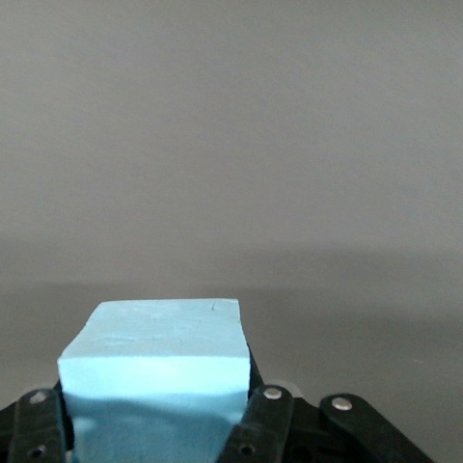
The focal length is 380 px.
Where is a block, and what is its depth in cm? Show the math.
Location: (154, 371)
Edges: (61, 381), (249, 381)
Size in pixels = 249 − 61 = 188 px
True size ≈ 5.6 cm
Depth = focal length × true size ÷ size in pixels = 380 × 5.6 ÷ 188 = 11.3 cm
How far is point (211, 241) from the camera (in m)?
0.295
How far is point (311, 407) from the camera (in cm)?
11.4
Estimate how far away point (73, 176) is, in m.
0.288
